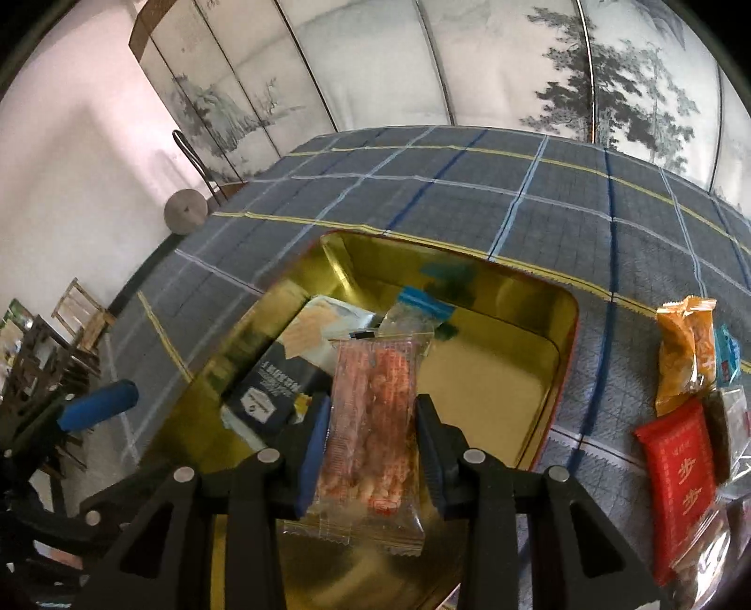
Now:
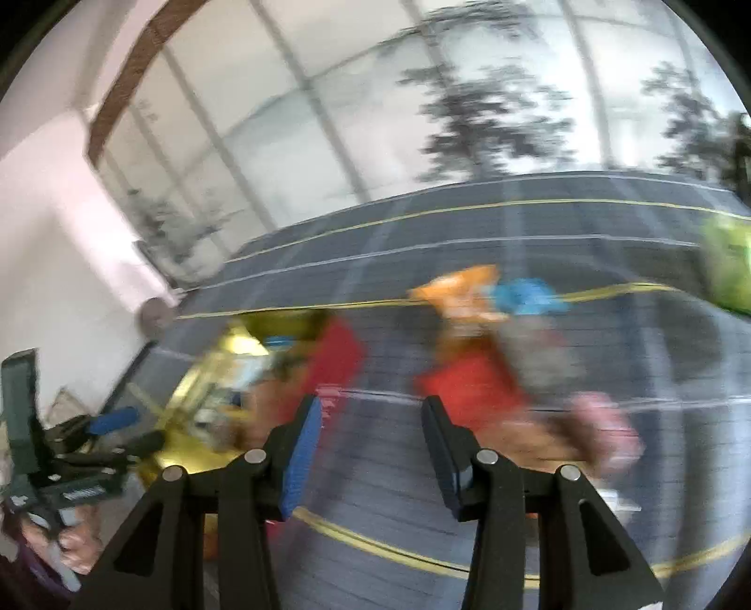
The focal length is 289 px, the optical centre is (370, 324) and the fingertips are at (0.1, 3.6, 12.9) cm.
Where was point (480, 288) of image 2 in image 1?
[710, 328]
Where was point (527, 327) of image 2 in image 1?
[737, 402]
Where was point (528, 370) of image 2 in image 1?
[732, 459]
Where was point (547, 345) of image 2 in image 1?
[745, 431]
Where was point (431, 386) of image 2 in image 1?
[651, 447]
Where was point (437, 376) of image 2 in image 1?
[659, 435]
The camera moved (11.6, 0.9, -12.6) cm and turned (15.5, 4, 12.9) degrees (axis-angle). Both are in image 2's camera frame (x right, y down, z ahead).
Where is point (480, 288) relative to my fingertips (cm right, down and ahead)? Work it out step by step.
Match in image 1: (710, 328)
Lens distortion: too large to triangulate
Depth by eye ~ 22.1 cm
Right of the camera ~ 9.0 cm
Down from the camera ~ -2.9 cm
Offset = (right, down, depth) - fingertips = (9.0, -2.9, 22.1) - (0.1, 3.6, 12.9) = (8.9, -6.5, 9.2) cm
Between the fingers? no
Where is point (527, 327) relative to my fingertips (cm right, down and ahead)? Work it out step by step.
Match in image 1: (737, 402)
Lens distortion: too large to triangulate
Depth by eye ~ 18.2 cm
Right of the camera ~ 11.1 cm
Down from the camera ~ 0.2 cm
Offset = (right, down, depth) - fingertips = (11.1, 0.2, 18.2) - (0.1, 3.6, 12.9) = (11.0, -3.4, 5.3) cm
Between the fingers? no
